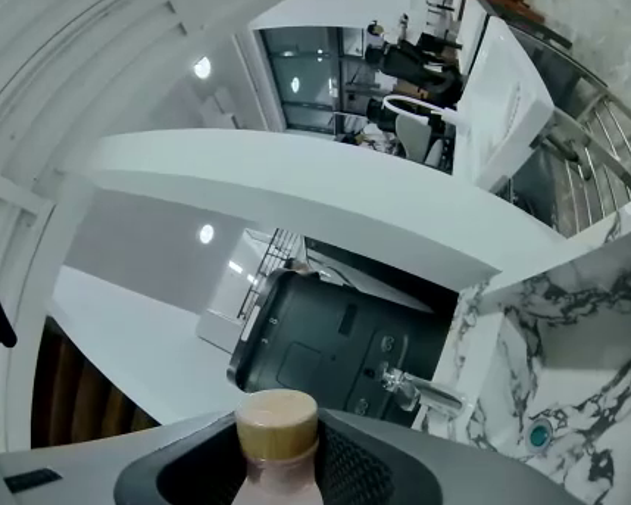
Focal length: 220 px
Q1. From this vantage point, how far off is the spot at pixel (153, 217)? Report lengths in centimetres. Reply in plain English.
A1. The spot at pixel (153, 217) has a depth from the camera of 317.3 centimetres.

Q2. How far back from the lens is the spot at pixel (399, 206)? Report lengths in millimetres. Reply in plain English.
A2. The depth of the spot at pixel (399, 206) is 540 millimetres.

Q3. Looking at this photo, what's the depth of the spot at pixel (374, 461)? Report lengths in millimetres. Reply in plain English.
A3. The spot at pixel (374, 461) sits 51 millimetres from the camera.

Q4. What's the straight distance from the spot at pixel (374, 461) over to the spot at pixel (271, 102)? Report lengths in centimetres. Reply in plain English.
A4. Measured in 3D, the distance from the spot at pixel (374, 461) to the spot at pixel (271, 102) is 721.3 centimetres.

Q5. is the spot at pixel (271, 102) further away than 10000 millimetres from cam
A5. no

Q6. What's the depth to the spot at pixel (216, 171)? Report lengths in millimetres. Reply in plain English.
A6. Relative to the camera, the spot at pixel (216, 171) sits at a depth of 639 millimetres.

